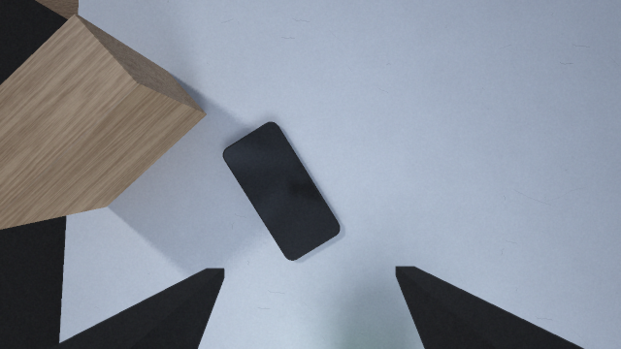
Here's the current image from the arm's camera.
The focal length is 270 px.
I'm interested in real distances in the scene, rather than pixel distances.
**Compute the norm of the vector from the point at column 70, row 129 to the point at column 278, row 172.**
17.5 centimetres

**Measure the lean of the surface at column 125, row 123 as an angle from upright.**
0°

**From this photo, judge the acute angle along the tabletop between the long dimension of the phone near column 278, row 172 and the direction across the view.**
58°

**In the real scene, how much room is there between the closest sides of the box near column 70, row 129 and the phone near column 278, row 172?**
4.4 centimetres

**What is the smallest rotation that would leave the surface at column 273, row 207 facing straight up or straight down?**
0°

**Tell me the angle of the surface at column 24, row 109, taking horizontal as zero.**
0°

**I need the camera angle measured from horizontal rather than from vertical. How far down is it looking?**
88°

